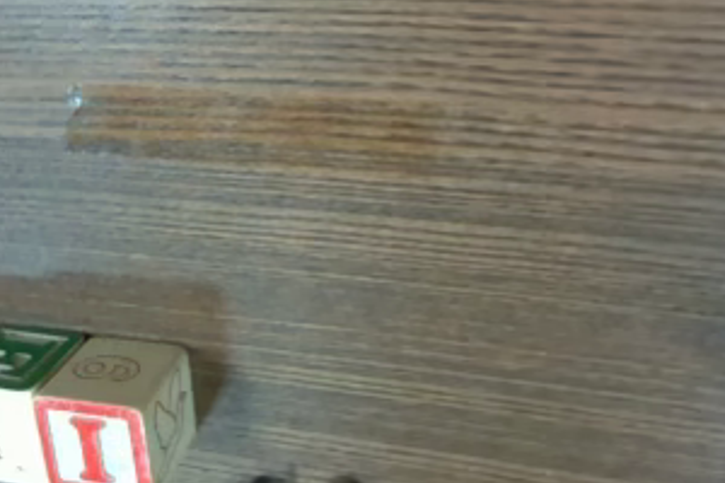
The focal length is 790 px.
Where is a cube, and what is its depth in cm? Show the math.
Pixel: (117, 397)
Edge pixels: (37, 421), (194, 421)
Size in pixels = 194 − 37 = 157 px
Physical size ≈ 4.0 cm
Depth = focal length × physical size / size in pixels = 790 × 4.0 / 157 = 20.1 cm
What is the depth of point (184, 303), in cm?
20.4
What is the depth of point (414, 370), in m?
0.196
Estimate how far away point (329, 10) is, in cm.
16.9
